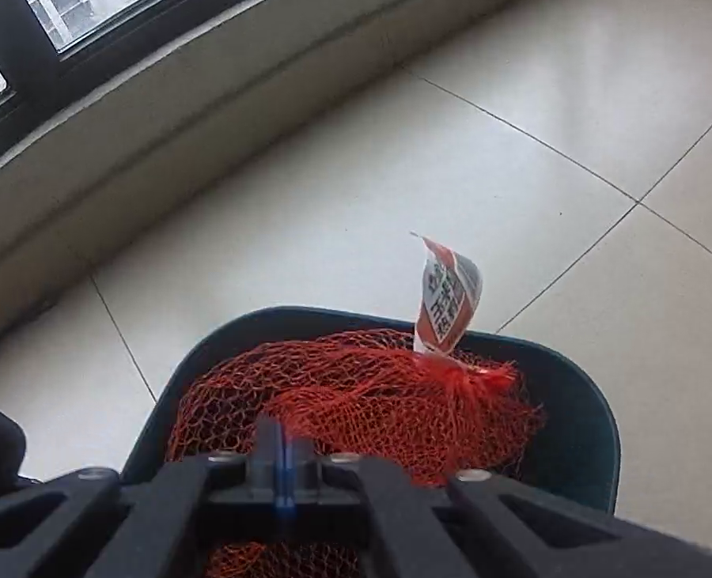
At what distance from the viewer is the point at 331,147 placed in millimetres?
812

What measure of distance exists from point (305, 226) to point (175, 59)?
287 millimetres

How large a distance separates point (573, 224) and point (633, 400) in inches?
8.99

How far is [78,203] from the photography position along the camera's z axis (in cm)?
72.4

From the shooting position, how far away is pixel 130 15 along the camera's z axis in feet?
2.234

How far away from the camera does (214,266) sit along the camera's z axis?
71.3 cm

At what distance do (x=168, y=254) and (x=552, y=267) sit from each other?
0.482m

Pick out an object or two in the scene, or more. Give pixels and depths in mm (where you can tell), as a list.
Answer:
- label (448, 300)
- bin (598, 418): 239 mm

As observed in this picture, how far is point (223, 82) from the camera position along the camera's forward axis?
770mm

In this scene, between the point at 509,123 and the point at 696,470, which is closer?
the point at 696,470

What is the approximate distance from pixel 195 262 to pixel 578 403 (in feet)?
1.878

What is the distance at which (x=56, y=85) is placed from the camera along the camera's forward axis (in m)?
0.663

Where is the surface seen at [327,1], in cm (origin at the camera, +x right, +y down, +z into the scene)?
(-3.3, -42.8, 79.6)

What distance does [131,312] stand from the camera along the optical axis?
0.693 meters

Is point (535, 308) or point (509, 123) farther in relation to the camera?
point (509, 123)

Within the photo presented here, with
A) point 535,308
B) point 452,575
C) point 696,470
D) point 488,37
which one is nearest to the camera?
point 452,575

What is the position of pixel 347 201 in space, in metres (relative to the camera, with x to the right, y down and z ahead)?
(-0.010, -0.112, 0.738)

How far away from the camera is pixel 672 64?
2.623ft
